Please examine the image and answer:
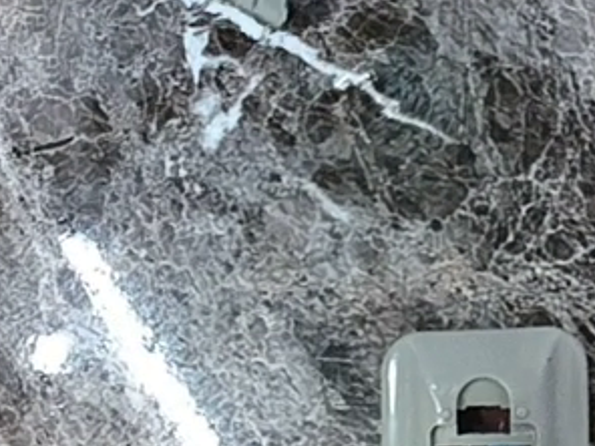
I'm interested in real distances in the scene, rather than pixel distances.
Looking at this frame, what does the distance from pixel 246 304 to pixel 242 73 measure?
70mm

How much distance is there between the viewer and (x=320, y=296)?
7.36 inches

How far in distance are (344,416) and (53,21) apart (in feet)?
0.56

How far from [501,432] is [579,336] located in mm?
37

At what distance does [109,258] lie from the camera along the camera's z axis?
0.684 feet

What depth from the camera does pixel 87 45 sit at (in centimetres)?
22.9

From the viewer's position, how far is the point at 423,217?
0.601ft

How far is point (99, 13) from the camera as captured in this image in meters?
0.23

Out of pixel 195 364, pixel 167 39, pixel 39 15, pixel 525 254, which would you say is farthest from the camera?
pixel 39 15

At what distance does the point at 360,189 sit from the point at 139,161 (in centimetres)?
7.1

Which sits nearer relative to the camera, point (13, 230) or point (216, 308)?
point (216, 308)

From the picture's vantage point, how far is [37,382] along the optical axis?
0.21 m

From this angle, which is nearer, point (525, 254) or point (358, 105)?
point (525, 254)

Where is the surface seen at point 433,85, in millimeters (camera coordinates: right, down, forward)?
(38, -39, 190)

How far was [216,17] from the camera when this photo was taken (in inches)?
8.49

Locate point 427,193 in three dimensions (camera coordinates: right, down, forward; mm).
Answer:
(35, -8, 184)

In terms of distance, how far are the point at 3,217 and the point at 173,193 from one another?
67 mm

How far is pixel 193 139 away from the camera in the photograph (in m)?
0.21

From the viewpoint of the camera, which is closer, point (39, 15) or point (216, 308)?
point (216, 308)

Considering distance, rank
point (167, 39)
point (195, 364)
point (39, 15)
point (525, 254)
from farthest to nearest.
point (39, 15), point (167, 39), point (195, 364), point (525, 254)

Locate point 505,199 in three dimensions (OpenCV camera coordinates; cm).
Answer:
(5.5, -0.6, 17.7)

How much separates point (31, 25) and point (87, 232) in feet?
0.29

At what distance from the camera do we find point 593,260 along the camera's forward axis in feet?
0.55
